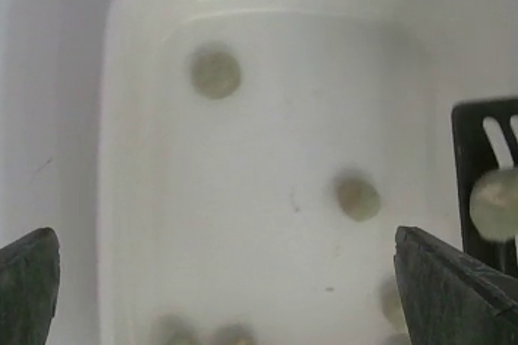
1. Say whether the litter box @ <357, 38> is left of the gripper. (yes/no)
no
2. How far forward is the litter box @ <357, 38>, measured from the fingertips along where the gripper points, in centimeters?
Roughly 28.3 cm ahead of the tips.
